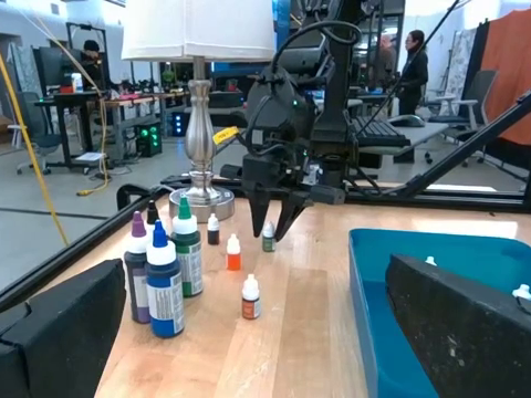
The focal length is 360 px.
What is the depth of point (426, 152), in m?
3.407
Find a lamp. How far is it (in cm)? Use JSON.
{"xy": [178, 31], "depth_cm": 47.1}
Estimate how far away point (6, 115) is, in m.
5.382
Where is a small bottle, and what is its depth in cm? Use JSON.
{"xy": [250, 292], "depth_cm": 38.2}
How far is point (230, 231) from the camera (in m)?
0.593
